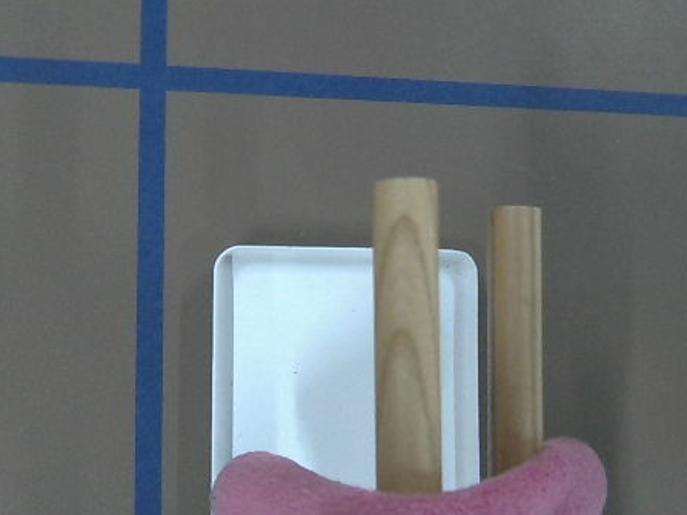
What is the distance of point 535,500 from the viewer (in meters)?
0.132

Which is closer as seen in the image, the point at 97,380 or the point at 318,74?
the point at 97,380

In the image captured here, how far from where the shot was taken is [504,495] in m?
0.130

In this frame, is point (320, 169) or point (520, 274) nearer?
point (520, 274)

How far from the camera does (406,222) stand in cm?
13.9

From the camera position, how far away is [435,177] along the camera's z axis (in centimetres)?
29.7

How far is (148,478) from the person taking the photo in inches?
10.58

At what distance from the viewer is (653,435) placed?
0.300 m

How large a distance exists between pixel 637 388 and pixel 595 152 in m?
0.103

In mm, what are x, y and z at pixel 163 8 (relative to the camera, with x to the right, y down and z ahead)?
(-70, -97, 287)

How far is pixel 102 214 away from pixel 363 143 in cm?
10.6

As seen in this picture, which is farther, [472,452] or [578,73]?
[578,73]

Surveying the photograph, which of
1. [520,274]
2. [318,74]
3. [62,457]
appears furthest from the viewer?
[318,74]

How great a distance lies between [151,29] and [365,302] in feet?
0.443

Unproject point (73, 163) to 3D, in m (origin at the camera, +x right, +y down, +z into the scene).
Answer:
(-0.102, -0.035, 0.276)

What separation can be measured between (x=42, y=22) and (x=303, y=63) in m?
0.100

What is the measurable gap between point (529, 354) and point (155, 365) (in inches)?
5.95

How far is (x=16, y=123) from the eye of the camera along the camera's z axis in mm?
274

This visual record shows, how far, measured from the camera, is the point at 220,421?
0.274m

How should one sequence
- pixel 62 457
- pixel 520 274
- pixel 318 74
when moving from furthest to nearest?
pixel 318 74 → pixel 62 457 → pixel 520 274

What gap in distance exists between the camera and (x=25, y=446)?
0.264 meters

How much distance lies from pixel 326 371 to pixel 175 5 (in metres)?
0.156

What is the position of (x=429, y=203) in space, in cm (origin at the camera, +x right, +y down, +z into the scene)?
(1.7, -1.1, 14.1)
